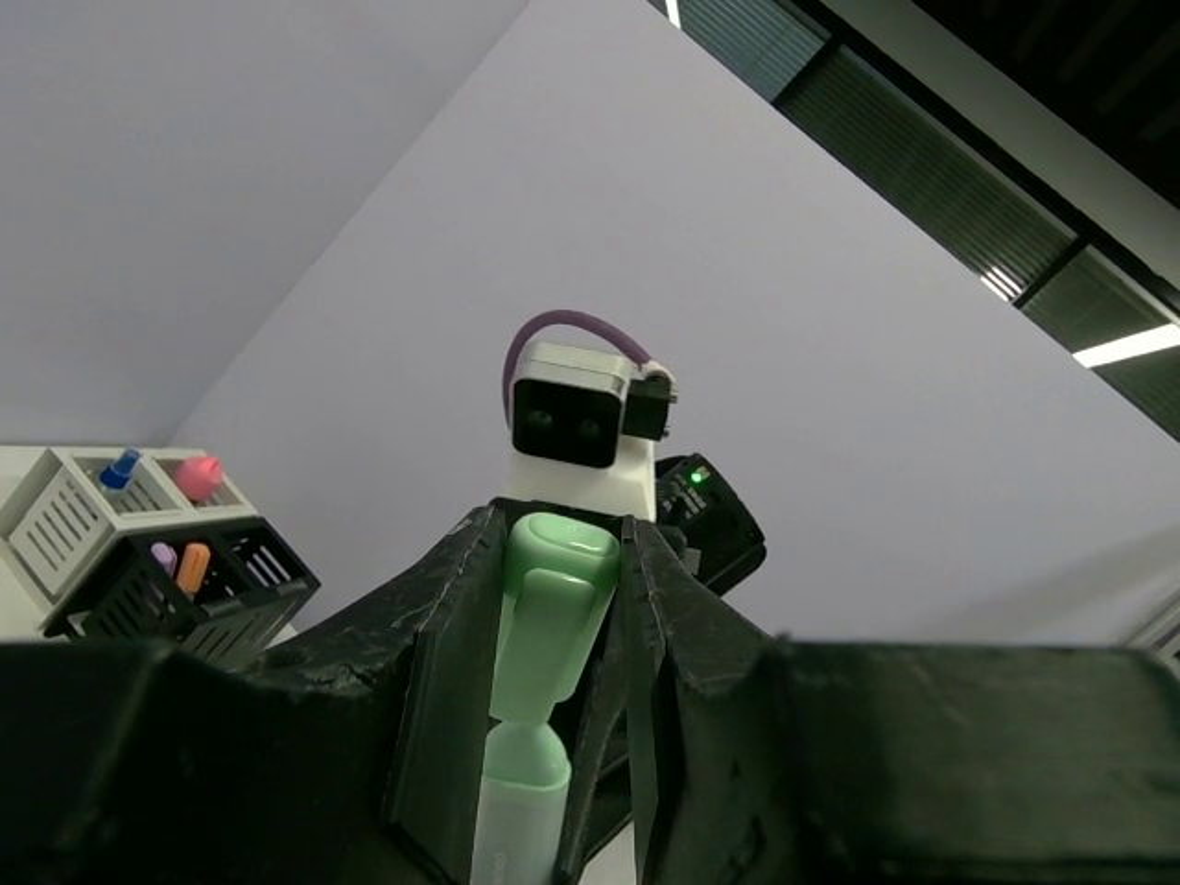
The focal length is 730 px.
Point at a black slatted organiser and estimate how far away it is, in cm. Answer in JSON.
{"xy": [255, 585], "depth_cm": 70.7}
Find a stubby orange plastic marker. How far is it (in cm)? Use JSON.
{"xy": [194, 563], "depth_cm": 68.8}
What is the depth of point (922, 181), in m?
2.312
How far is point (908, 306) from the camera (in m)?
0.805
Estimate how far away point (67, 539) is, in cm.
65.1
